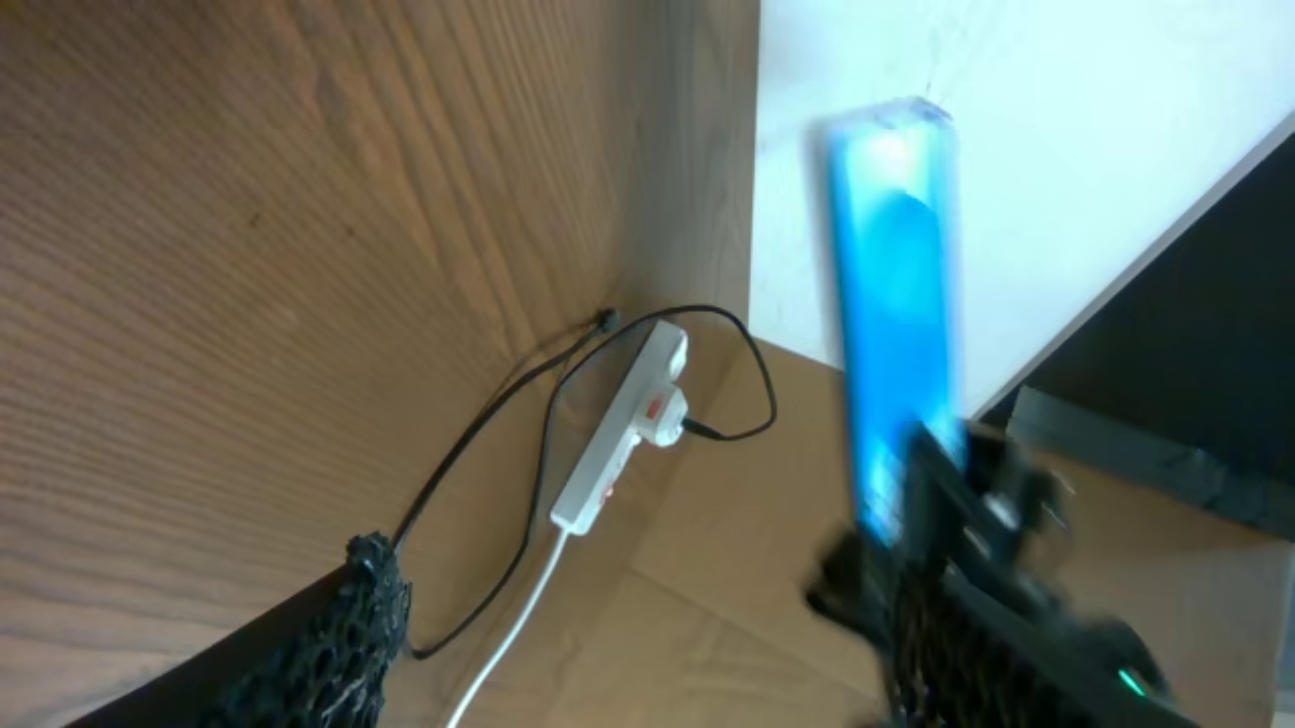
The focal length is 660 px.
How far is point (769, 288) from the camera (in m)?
0.898
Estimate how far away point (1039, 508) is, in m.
0.320
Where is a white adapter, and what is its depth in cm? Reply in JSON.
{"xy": [650, 405], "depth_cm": 57.0}
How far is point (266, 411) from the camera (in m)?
0.235
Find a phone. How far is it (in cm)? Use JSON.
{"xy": [887, 144], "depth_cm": 22.3}
